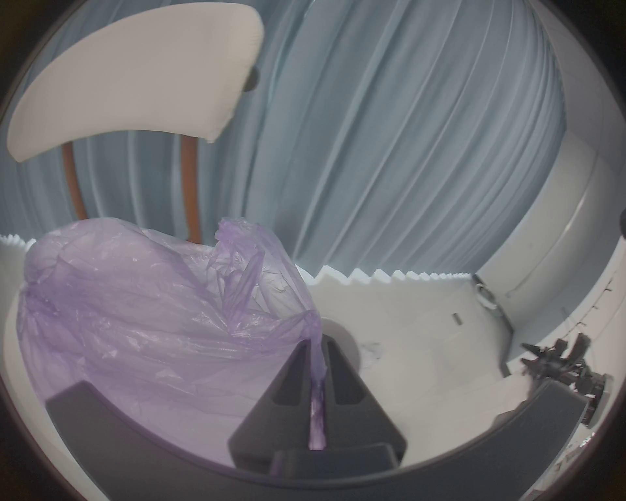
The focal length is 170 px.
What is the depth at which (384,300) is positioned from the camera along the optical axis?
97.5 centimetres

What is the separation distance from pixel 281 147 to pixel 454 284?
2.15 metres

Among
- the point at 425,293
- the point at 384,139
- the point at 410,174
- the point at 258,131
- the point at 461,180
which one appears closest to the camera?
the point at 258,131

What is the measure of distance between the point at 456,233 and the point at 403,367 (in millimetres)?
1009

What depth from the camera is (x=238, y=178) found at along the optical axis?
43.0cm

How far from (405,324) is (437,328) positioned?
336 mm

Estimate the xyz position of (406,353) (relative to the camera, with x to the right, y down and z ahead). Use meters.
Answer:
(0.492, 0.539, 0.731)

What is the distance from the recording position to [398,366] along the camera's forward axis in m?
0.67

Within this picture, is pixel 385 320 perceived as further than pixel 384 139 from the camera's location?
Yes

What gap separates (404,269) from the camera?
3.949ft

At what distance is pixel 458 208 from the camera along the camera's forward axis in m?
0.85

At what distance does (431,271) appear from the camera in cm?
135.3

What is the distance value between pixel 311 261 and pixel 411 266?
2.737 ft

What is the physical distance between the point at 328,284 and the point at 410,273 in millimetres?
868

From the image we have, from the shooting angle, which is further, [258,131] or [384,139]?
[384,139]

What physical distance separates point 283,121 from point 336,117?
0.485 ft

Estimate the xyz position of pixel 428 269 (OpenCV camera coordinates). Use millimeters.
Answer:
(1026, 165, 1299)

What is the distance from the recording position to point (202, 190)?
18.34 inches

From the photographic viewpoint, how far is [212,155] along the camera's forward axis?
0.41m

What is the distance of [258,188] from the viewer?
18.90 inches

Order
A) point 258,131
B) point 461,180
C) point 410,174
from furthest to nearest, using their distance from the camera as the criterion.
point 461,180 > point 410,174 > point 258,131

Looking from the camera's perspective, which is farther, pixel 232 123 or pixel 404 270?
pixel 404 270

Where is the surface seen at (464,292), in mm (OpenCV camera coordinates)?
(1747, 475, 1499)
